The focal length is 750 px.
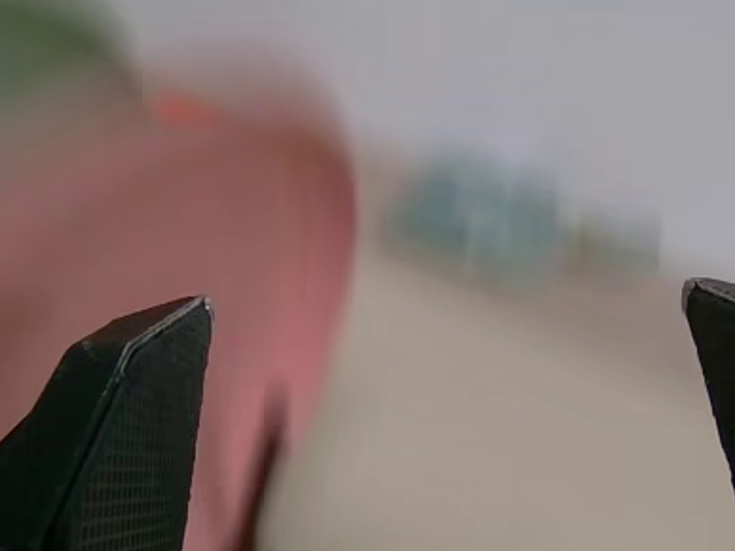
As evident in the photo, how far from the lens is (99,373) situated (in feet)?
0.24

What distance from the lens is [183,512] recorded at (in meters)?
0.09

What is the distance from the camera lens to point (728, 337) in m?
0.09

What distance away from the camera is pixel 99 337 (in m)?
0.08

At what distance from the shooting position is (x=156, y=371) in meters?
0.08

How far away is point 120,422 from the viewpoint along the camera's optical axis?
0.07 m

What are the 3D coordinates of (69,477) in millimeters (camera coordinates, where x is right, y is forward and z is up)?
(-24, 61, -17)

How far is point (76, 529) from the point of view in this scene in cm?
6.0

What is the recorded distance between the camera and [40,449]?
0.211 ft

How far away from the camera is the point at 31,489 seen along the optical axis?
61 millimetres
